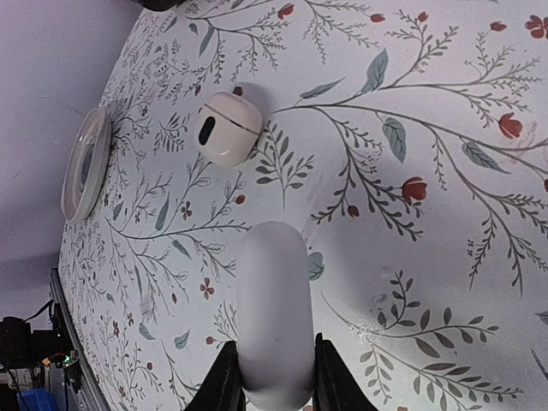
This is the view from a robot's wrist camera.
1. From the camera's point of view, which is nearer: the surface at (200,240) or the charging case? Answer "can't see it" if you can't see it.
Should be the charging case.
